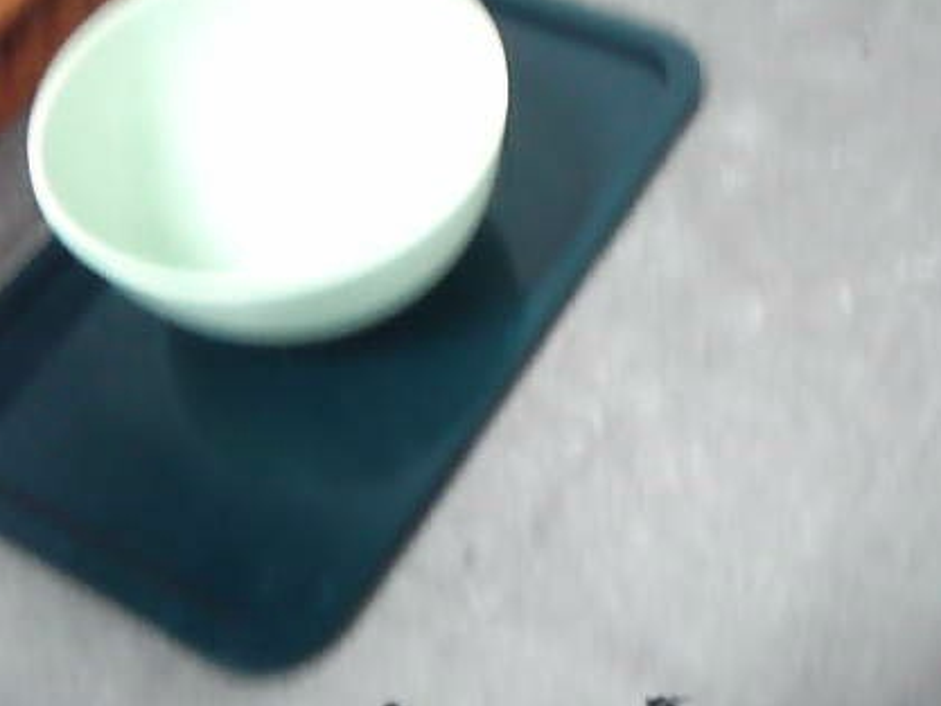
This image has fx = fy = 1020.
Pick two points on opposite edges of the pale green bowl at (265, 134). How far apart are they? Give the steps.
True span ≈ 12.6 cm
Edge pixels: (28, 147), (499, 147)
Span in the image = 499 - 28 = 471 px
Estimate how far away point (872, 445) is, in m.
0.30
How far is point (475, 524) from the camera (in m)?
0.29
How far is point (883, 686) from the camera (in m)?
0.27
